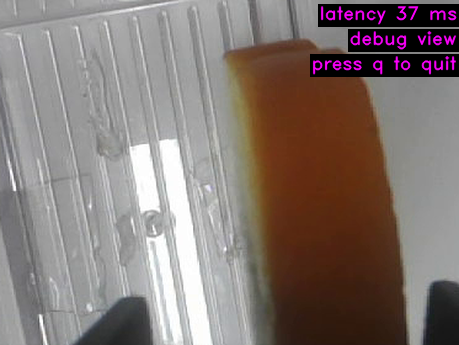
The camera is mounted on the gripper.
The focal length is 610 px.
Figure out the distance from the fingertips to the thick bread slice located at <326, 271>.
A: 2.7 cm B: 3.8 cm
B
